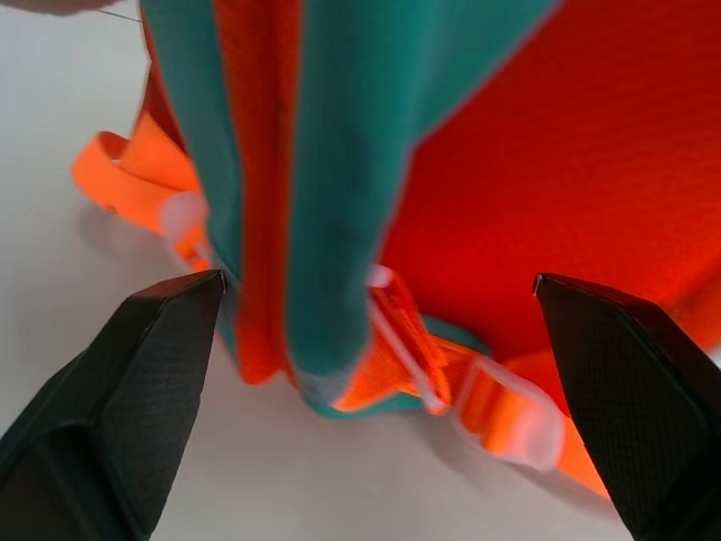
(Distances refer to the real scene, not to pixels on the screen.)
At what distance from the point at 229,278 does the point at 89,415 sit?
0.151ft

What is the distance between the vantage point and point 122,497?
0.060 meters

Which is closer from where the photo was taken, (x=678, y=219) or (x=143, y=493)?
(x=143, y=493)

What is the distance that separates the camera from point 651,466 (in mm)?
64

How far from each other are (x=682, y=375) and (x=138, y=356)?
0.076 meters

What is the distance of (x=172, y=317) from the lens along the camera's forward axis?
0.074 meters

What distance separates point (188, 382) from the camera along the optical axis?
0.266 ft

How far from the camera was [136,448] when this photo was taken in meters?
0.063

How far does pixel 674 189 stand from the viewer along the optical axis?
8.8cm

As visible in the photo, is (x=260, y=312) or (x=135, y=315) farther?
(x=260, y=312)

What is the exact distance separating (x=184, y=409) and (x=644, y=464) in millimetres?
75

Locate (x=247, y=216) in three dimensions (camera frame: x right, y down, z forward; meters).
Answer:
(-0.021, -0.010, 0.086)

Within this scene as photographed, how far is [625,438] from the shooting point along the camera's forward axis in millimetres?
70

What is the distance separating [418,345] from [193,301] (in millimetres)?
52

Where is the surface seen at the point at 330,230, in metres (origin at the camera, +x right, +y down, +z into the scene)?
(-0.004, -0.007, 0.076)

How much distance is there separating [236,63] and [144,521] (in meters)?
0.072

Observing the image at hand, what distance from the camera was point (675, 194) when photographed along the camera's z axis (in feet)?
0.290

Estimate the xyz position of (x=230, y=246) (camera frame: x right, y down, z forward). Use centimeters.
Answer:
(-2.6, -0.5, 9.2)

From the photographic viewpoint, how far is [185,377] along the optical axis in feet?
0.259

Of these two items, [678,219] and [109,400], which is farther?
[678,219]
